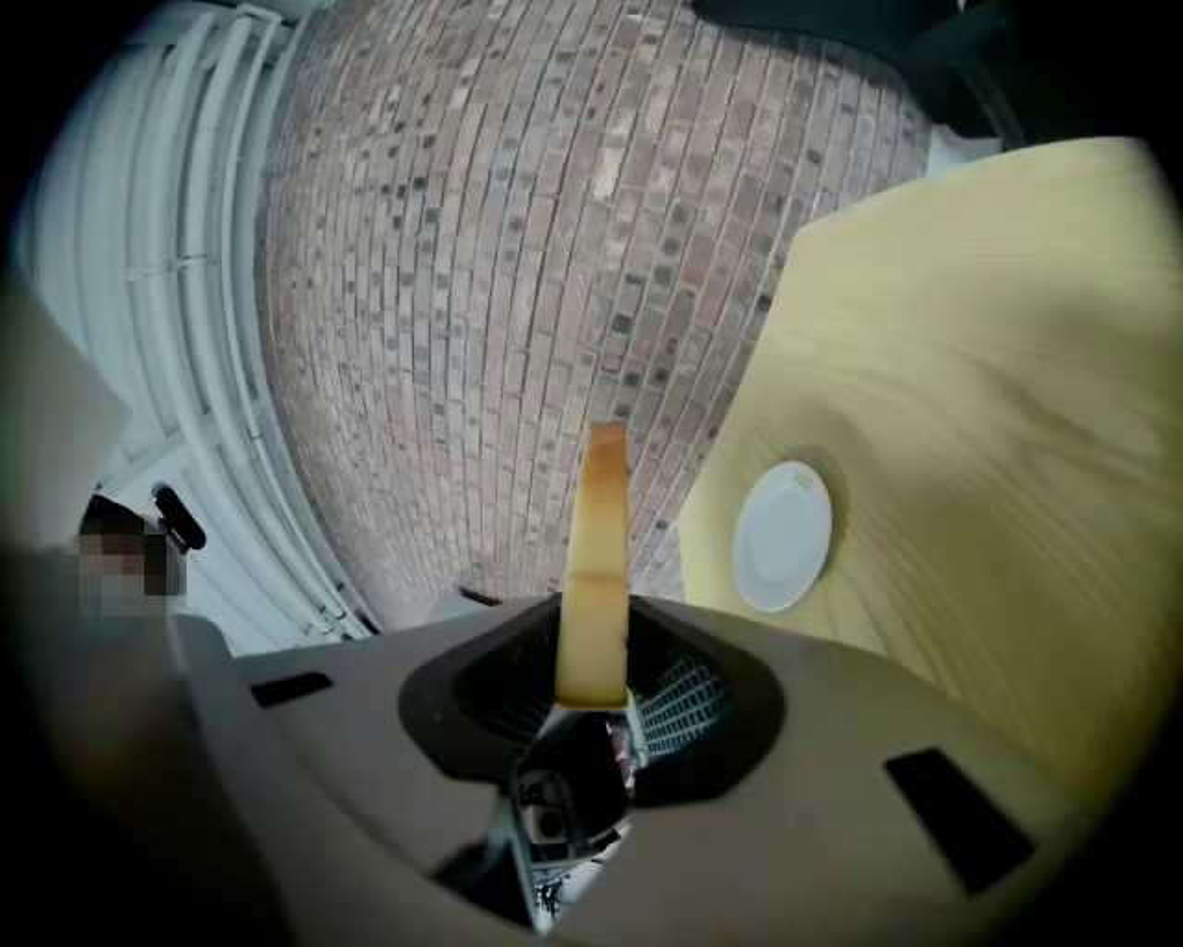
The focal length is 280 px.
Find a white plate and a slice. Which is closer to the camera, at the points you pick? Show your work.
White plate: at (782, 531), depth ≈ 25.8 cm
Slice: at (594, 622), depth ≈ 8.8 cm
Compare the depths: 8.8 < 25.8
Answer: slice
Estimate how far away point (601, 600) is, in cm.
9.3
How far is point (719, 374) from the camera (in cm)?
64.0
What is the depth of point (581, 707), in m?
0.071
